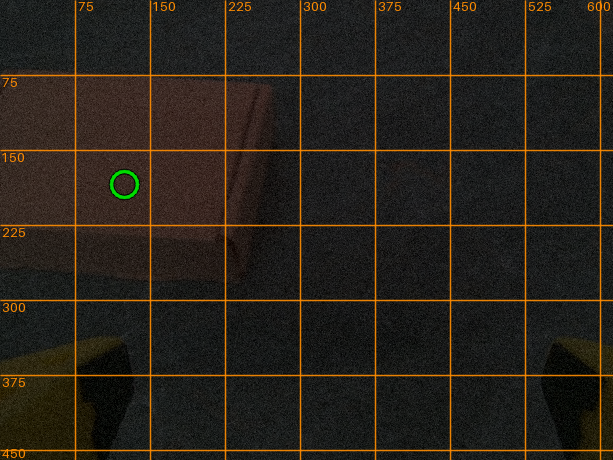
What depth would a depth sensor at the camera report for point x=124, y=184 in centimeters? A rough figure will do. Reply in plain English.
In this image, the depth of point x=124, y=184 is roughly 19 cm.

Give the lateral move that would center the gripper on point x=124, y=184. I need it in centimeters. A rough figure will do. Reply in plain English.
Measured left/right from the fingertips, point x=124, y=184 sits 10 cm left.

